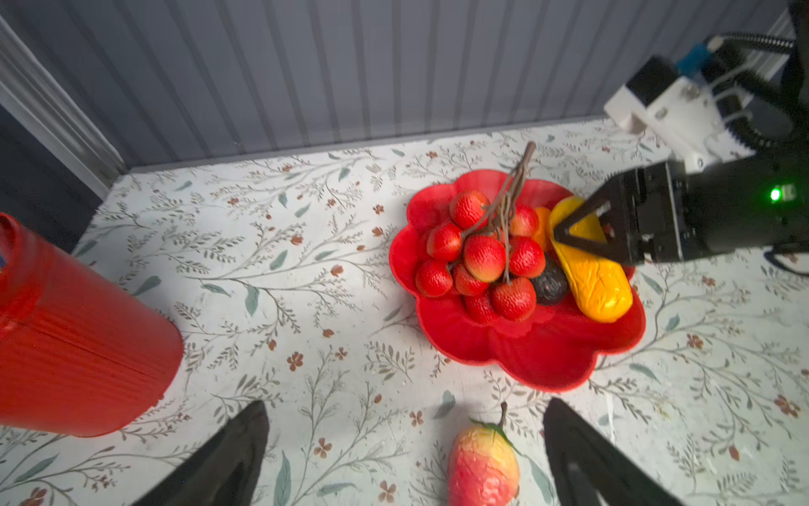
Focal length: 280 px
Operator: L/R offset to the yellow squash seen at <599, 281> from the tips? Answer in inches. Answer in a sentence.
Robot: The side offset from the fingertips to the yellow squash seen at <599, 281> works out to 7.2 inches to the right.
Operator: How far must the fingertips go to be at the strawberry seen at <513, 300>? Answer in inches. Answer in a sentence.
Robot: The distance separating the strawberry seen at <513, 300> from the fingertips is 7.3 inches.
Operator: Approach-axis distance from fingertips to the yellow squash seen at <599, 281>, please. Answer in inches. Answer in a sentence.
Robot: The forward offset of the yellow squash seen at <599, 281> from the gripper's fingertips along the tool axis is 6.3 inches.
